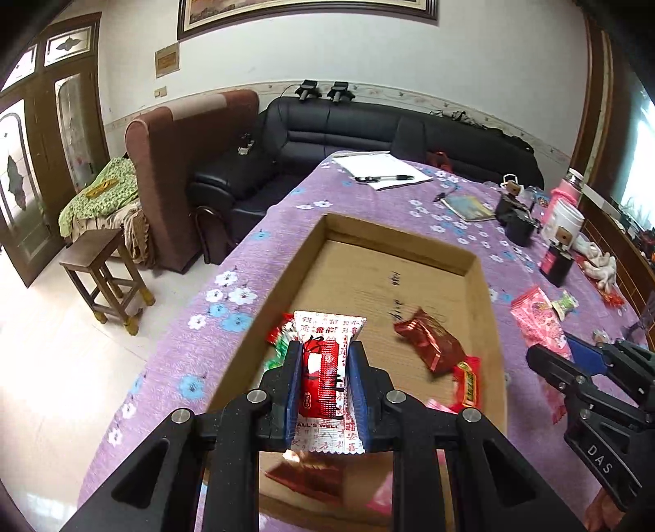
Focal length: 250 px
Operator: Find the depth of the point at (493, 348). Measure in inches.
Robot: Looks like 7.3 inches.
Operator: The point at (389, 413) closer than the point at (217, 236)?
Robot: Yes
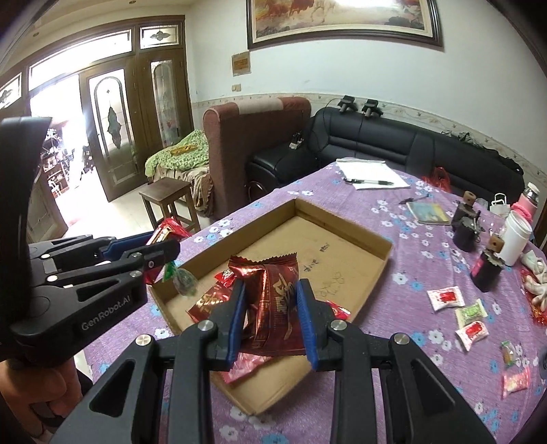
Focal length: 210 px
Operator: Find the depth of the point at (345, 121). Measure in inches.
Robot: Looks like 52.6 inches.
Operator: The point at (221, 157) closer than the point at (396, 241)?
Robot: No
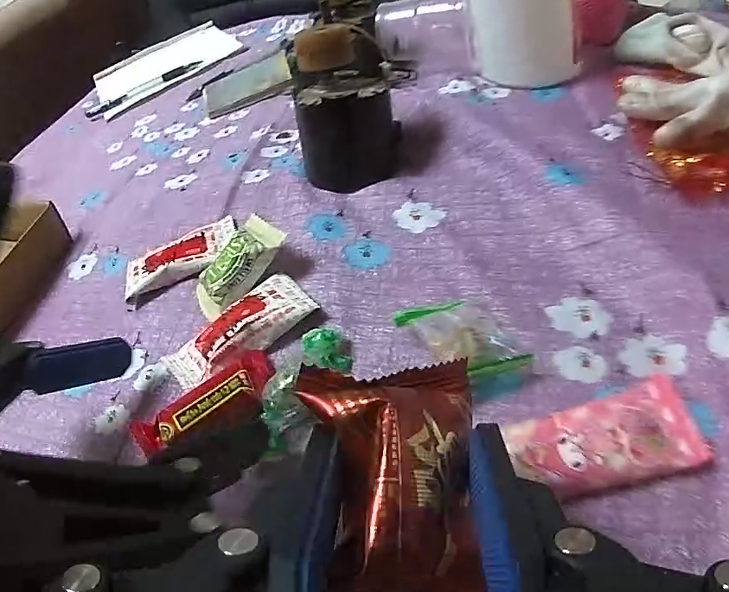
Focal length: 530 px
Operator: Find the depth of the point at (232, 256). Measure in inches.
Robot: Looks like 10.1 inches.
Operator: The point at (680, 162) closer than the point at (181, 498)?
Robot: No
